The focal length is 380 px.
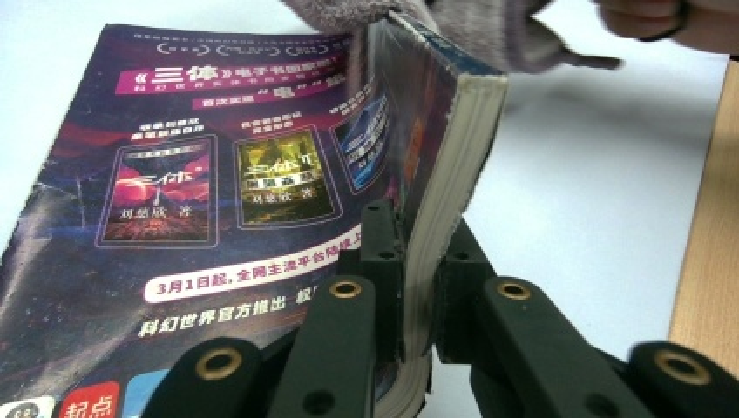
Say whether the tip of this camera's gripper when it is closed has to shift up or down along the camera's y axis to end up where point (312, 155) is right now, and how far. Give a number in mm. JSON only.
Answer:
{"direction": "up", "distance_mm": 31}

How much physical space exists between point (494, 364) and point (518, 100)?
21.3cm

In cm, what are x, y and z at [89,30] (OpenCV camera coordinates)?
(-19.8, -12.7, 26.6)

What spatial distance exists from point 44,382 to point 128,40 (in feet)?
0.659

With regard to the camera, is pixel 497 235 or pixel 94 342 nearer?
pixel 94 342

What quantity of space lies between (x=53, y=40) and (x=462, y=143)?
1.010 ft

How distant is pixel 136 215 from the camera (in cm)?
13.9

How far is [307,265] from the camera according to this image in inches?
5.18

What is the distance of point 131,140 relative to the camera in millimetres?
166

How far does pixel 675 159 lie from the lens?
8.27 inches

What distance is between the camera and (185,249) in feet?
0.429

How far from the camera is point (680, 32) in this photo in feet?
0.645

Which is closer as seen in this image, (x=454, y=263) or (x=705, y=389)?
(x=705, y=389)

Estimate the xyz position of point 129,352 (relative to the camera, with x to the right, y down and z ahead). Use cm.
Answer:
(-6.7, 4.1, 10.5)

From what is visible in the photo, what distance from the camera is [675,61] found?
0.315 m

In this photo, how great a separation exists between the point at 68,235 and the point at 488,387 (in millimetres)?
140

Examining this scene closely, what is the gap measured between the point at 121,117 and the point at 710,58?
44.9 cm

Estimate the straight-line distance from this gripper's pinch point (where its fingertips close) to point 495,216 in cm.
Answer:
7.1

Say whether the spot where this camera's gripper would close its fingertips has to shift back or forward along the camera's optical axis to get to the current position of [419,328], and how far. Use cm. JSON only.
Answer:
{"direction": "back", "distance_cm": 2.9}

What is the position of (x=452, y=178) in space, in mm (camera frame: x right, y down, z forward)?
(16, -6, 70)

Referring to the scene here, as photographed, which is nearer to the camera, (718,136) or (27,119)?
(27,119)

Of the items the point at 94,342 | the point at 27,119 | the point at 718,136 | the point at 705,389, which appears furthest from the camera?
the point at 718,136

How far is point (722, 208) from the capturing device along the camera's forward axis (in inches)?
7.42

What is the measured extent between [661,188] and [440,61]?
18.1 cm

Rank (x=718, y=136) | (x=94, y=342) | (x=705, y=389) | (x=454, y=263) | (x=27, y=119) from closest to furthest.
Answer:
(x=705, y=389) → (x=454, y=263) → (x=94, y=342) → (x=27, y=119) → (x=718, y=136)

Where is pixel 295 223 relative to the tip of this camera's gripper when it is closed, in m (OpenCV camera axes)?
(-0.038, -0.001, 0.032)

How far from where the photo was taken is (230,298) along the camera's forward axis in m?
0.120
